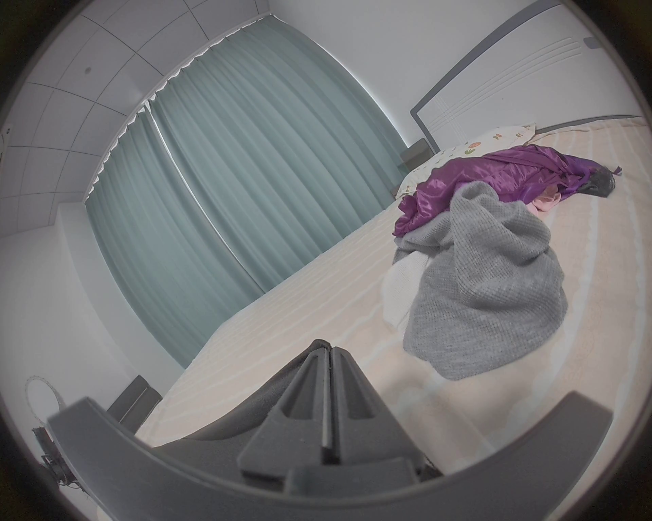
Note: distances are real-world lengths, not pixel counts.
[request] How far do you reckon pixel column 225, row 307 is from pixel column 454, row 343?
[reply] 167 cm
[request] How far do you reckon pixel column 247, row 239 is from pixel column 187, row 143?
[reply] 105 cm
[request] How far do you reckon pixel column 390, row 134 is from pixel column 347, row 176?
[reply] 56 cm
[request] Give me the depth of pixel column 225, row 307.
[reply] 142 cm
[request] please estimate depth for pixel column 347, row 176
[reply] 128 cm
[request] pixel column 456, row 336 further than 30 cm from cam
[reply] nope
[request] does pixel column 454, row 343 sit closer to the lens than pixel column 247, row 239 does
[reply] yep
